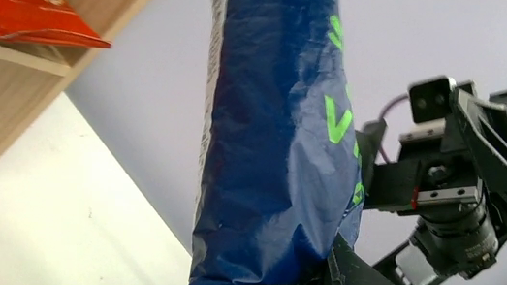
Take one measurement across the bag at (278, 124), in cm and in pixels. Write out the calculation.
Real size ~ 4.7 cm
Opposite edges: (204, 119), (354, 131)
Apparent size = sqrt((354 - 204)**2 + (131 - 119)**2) = 150 px
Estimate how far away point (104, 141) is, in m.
0.851
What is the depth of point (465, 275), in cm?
38.5
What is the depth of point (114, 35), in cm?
42.3
